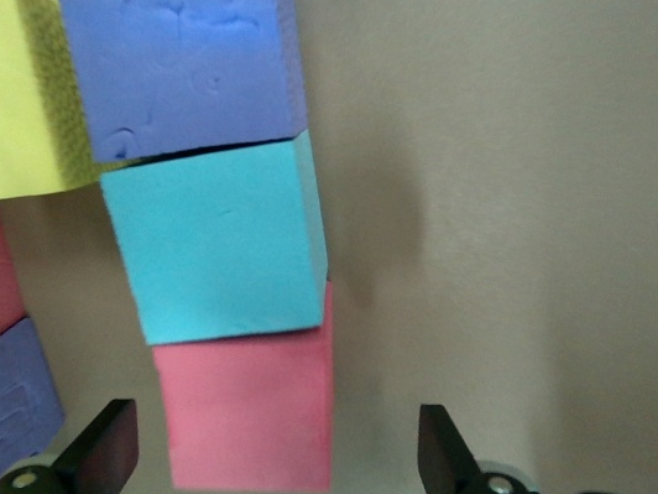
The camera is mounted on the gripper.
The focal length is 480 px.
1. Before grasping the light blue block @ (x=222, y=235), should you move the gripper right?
no
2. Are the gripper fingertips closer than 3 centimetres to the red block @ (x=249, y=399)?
yes
